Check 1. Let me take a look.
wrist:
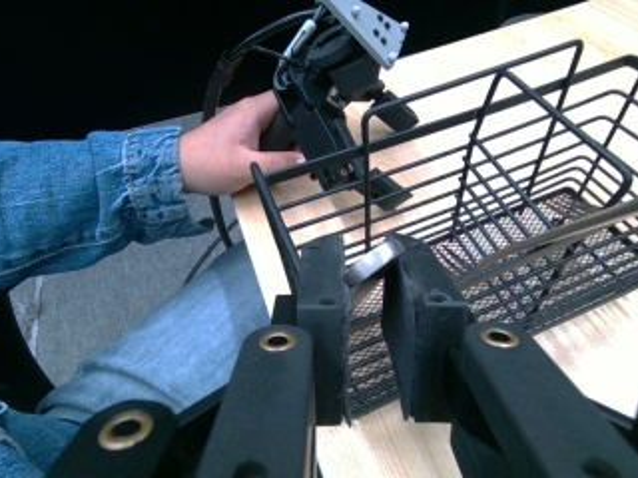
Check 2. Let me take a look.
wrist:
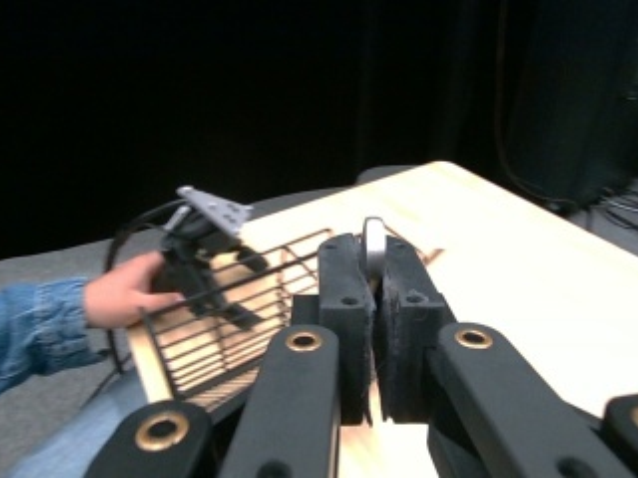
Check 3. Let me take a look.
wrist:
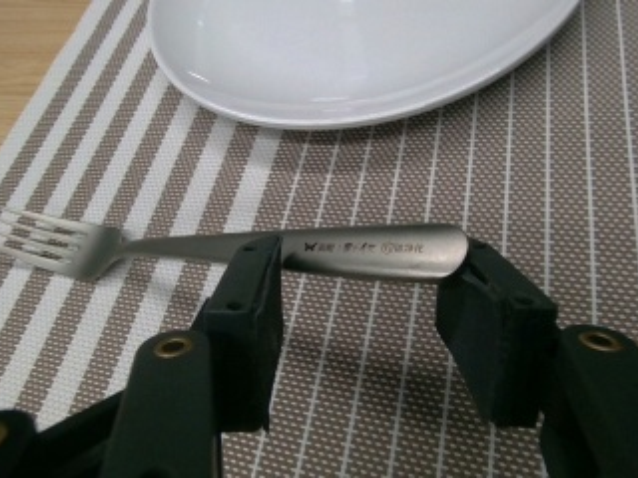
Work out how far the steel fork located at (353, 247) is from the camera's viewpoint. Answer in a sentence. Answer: The distance from the camera to the steel fork located at (353, 247) is 9.3 centimeters.
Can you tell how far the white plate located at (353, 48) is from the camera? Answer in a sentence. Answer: The white plate located at (353, 48) sits 19.3 centimeters from the camera.
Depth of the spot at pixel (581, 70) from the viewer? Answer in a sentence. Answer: In this image, the depth of the spot at pixel (581, 70) is roughly 16.5 centimeters.
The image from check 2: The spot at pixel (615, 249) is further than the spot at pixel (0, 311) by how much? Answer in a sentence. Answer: Compared with the spot at pixel (0, 311), the spot at pixel (615, 249) is farther from the lens by 14.4 centimeters.
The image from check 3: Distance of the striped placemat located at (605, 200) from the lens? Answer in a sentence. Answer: The camera is separated from the striped placemat located at (605, 200) by 14.1 centimeters.
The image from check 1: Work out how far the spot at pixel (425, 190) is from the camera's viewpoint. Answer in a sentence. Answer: In camera coordinates, the spot at pixel (425, 190) has a depth of 34.9 centimeters.
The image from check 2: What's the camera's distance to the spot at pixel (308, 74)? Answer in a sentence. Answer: The z-distance from the camera to the spot at pixel (308, 74) is 137.4 centimeters.
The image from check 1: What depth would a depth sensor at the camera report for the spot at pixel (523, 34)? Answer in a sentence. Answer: From where the picture was taken, the spot at pixel (523, 34) is about 46.9 centimeters away.
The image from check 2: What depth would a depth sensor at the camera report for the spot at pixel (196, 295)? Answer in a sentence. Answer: From the lens, the spot at pixel (196, 295) is about 41.8 centimeters away.
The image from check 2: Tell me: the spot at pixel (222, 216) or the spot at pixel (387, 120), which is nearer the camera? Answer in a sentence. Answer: In the comparison between the spot at pixel (222, 216) and the spot at pixel (387, 120), the closer to the camera is the spot at pixel (222, 216).
